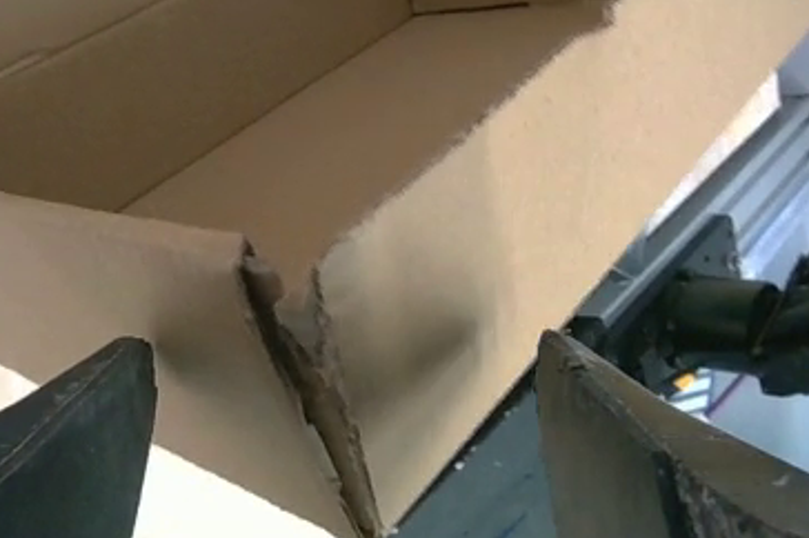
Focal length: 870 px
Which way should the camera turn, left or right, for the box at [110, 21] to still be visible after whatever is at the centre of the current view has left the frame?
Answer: left
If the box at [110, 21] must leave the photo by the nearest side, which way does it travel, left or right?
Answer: left
